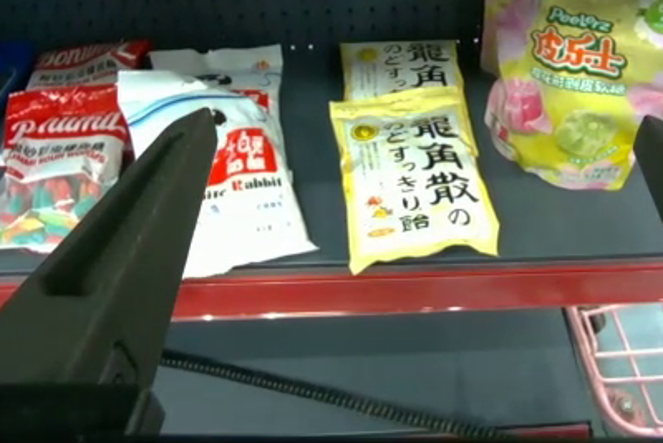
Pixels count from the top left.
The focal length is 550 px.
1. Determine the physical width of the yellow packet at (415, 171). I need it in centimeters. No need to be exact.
Best guess: 11 centimeters.
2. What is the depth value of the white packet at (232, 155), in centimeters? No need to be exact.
44 centimeters.
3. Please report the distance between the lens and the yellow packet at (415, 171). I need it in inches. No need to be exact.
Roughly 18 inches.
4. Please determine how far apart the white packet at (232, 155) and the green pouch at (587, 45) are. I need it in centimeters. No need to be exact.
29 centimeters or so.
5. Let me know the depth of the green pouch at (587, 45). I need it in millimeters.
About 413 millimeters.
